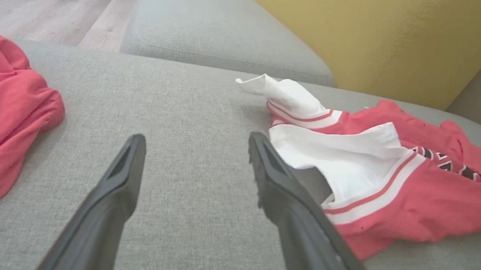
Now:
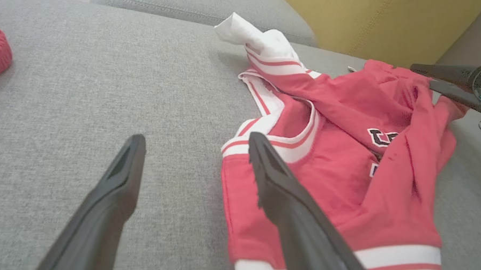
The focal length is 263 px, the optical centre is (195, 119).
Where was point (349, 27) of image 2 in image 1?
[365, 64]
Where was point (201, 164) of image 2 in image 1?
[226, 209]
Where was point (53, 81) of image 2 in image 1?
[98, 132]
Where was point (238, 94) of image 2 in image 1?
hidden
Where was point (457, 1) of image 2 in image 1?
[472, 38]
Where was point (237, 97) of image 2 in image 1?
hidden
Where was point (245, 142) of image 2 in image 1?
hidden
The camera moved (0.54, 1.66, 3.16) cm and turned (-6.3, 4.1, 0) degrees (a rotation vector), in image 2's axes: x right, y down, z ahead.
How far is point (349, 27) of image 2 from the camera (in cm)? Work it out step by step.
Same point in image 1: (365, 64)
Lens distortion: small
With the camera's turn undone = (365, 64) rotated by (6.3, -4.1, 0) degrees = (344, 36)
Disparity in y = 36 - 27 = 9 px, too small to triangulate
Estimated depth ≈ 65.5 cm
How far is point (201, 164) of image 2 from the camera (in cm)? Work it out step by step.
Same point in image 1: (226, 209)
Lens distortion: small
With the camera's turn undone = (226, 209) rotated by (6.3, -4.1, 0) degrees = (206, 177)
Disparity in y = 177 - 164 = 13 px
Pixels from centre = 177 - 119 = 58 px
Depth = (focal length × move down - pixels from centre × move ahead) / disparity = (263 × 1.66 - 58 × 3.16) / 13 = (436.58 - 183.28) / 13 = 253.3 / 13 = 19.5 cm
